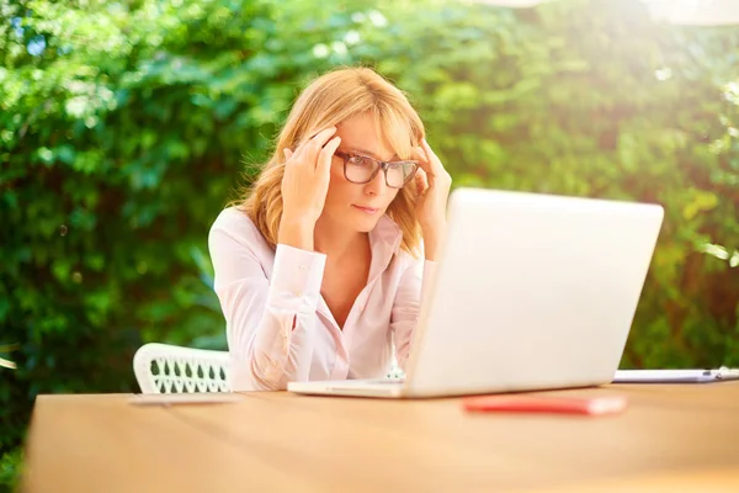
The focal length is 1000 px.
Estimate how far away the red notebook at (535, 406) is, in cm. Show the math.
Edge pixels: (463, 406), (625, 406)
True size ≈ 20.6 cm
Apparent size = 625 - 463 = 162 px
Distance from the camera = focal length × true size / apparent size = 1000 × 20.6 / 162 = 127.2 cm
